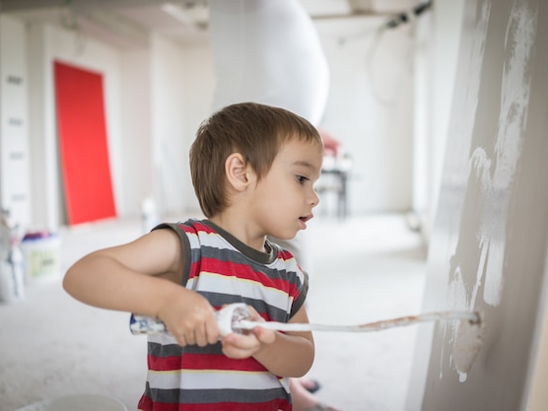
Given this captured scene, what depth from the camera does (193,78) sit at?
6.91 metres

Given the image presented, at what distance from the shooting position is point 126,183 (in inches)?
249

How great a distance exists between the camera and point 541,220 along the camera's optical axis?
422 mm

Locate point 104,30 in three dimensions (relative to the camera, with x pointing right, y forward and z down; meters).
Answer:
(-1.76, 5.38, -1.82)

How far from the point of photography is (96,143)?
18.5 ft

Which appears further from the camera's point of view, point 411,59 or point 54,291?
point 411,59

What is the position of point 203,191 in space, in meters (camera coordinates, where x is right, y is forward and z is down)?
(-0.11, 0.79, -0.02)

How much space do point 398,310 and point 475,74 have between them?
1.60m

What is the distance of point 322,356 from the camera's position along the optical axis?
170cm

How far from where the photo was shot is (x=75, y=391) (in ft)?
4.83

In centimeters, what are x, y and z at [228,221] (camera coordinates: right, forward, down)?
(-7, 78, 2)

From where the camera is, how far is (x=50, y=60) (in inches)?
192

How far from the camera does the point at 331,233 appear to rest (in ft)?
15.4

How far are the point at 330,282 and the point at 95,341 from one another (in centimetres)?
132

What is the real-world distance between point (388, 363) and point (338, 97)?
17.3ft

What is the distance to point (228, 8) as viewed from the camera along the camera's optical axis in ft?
4.51

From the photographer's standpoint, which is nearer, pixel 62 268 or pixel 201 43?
pixel 62 268

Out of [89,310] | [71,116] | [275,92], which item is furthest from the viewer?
[71,116]

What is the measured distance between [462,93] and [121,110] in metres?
5.78

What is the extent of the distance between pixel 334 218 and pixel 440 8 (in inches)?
121

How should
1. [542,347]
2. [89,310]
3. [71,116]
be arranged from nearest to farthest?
[542,347] < [89,310] < [71,116]

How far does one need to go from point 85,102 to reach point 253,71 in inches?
180

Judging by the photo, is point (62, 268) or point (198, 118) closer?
point (62, 268)
